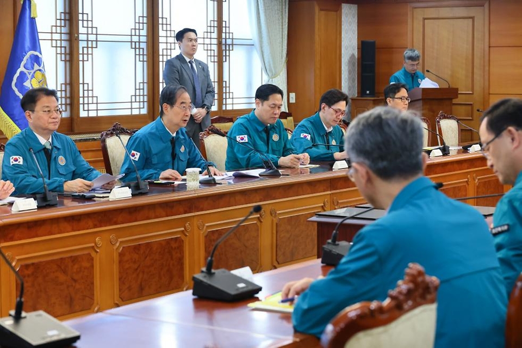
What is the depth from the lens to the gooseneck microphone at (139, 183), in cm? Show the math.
Edge pixels: (118, 134), (142, 194)
Actual size across the view ~ 31.1 cm
Apparent size = sqrt((142 - 118)**2 + (194 - 134)**2) = 65 px
Focal length ~ 810 px
Distance = focal length * actual size / apparent size = 810 * 31.1 / 65 = 387.6 cm
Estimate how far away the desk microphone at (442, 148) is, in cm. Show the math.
Edge pixels: (429, 129), (429, 155)
Actual size across the view ~ 19.1 cm
Apparent size = 155 - 129 = 26 px
Distance = focal length * actual size / apparent size = 810 * 19.1 / 26 = 595.0 cm
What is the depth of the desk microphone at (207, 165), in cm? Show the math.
Edge pixels: (192, 140), (192, 185)
Actual size across the view ~ 23.4 cm
Apparent size = 185 - 140 = 45 px
Distance = focal length * actual size / apparent size = 810 * 23.4 / 45 = 421.2 cm
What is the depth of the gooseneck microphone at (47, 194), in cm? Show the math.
Edge pixels: (31, 148), (37, 207)
Actual size across the view ~ 25.5 cm
Apparent size = sqrt((37 - 31)**2 + (207 - 148)**2) = 59 px
Distance = focal length * actual size / apparent size = 810 * 25.5 / 59 = 350.1 cm
